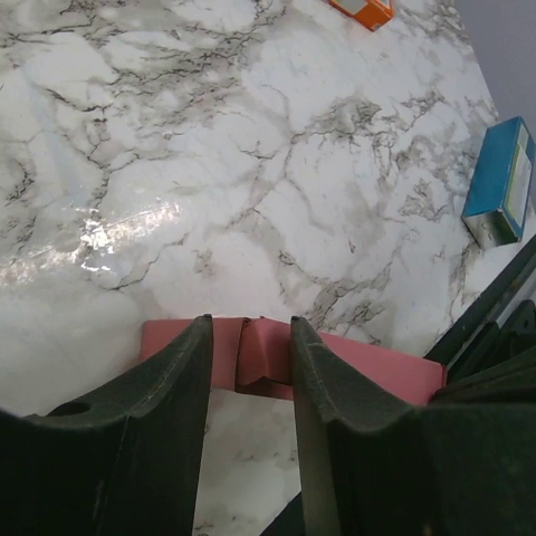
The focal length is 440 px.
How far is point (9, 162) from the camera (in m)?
0.187
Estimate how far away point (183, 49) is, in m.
0.262
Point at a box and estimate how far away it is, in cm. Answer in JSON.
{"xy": [497, 198], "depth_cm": 43.9}
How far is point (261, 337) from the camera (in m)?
0.144
